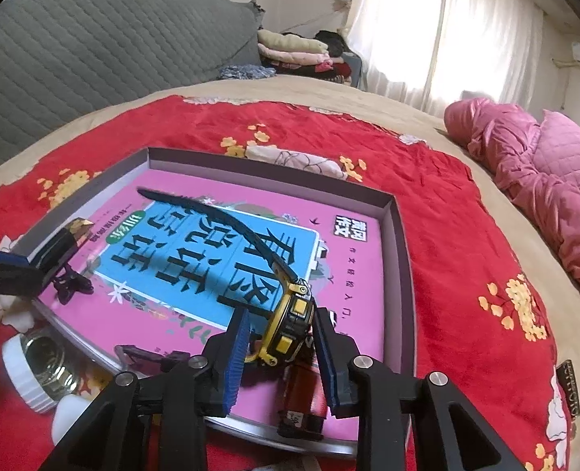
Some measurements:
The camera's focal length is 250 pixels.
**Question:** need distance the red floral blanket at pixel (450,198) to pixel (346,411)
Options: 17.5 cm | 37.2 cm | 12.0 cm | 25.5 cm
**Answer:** 37.2 cm

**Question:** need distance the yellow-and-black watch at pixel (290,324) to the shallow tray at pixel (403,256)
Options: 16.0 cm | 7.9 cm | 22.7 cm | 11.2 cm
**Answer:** 11.2 cm

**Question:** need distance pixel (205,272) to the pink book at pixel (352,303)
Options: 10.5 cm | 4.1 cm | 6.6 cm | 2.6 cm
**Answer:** 10.5 cm

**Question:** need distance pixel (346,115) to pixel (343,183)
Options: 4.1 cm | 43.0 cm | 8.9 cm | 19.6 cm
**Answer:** 43.0 cm

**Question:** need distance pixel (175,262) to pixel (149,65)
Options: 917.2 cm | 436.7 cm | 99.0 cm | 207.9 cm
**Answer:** 99.0 cm

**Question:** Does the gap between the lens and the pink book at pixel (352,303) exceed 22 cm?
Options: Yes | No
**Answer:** No

